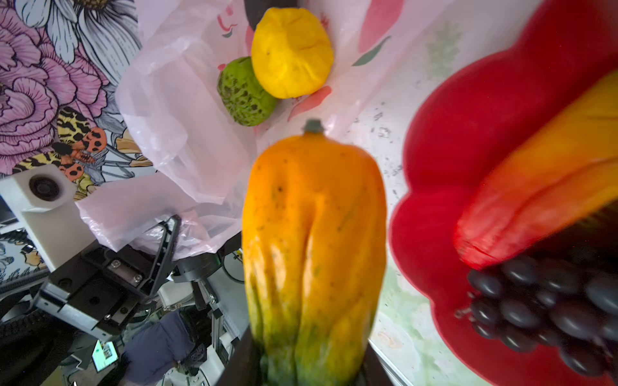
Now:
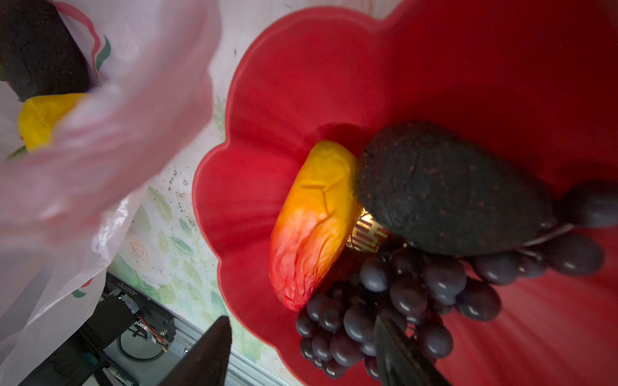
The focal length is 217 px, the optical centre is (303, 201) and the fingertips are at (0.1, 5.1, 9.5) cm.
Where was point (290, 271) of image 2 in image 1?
[500, 220]
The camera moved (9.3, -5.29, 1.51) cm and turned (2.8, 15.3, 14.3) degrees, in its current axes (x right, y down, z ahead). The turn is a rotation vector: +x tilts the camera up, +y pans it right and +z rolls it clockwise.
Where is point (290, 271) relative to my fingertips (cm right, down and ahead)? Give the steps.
Match in image 1: (500, 220)
Lens distortion: small
With the camera's turn undone = (500, 220) rotated by (-2.8, -15.3, -14.3) degrees = (414, 192)
Parallax in x = 414 - 290 = 124 px
Pixels from centre = 414 - 303 = 111 px
Depth = (focal length · move right - pixels from centre · move ahead) / parallax = (217 · 9.3 - 111 · 1.51) / 124 = (2018.1 - 167.61) / 124 = 1850.49 / 124 = 14.9 cm
Right of the camera ≈ -0.9 cm
Down from the camera ≈ 4.4 cm
Offset = (right, down, depth) - fingertips = (-0.9, 4.4, 14.9) - (0.1, 5.1, 9.5) = (-1.0, -0.7, 5.4) cm
Between the fingers? no
